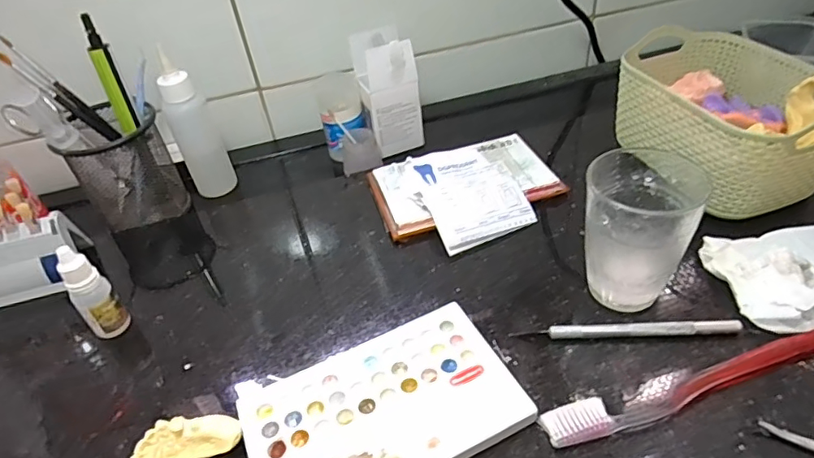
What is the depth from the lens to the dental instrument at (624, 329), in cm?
33.8
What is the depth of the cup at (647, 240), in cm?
34.7
